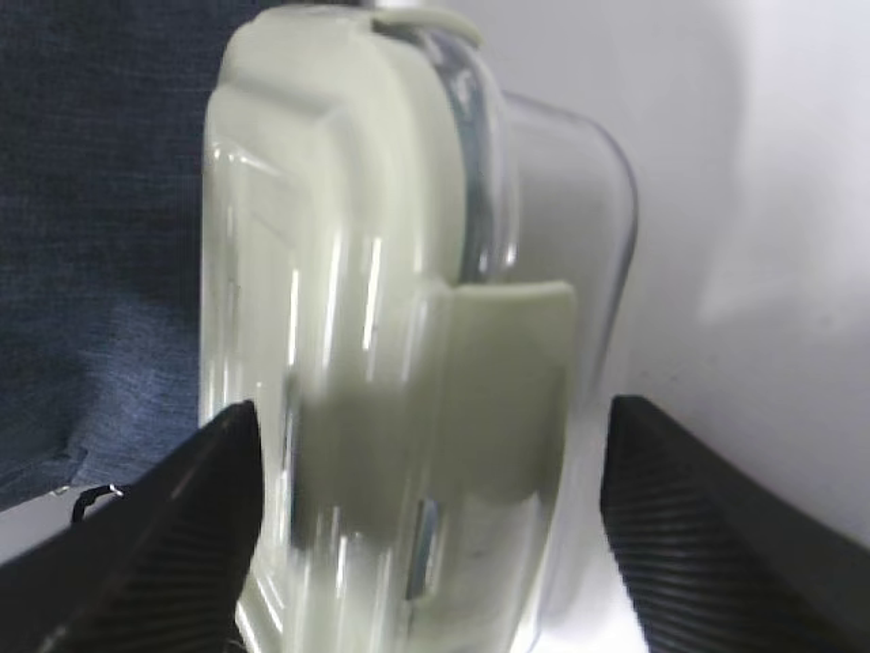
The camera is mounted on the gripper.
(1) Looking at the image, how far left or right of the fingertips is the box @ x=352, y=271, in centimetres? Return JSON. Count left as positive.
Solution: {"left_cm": 1}
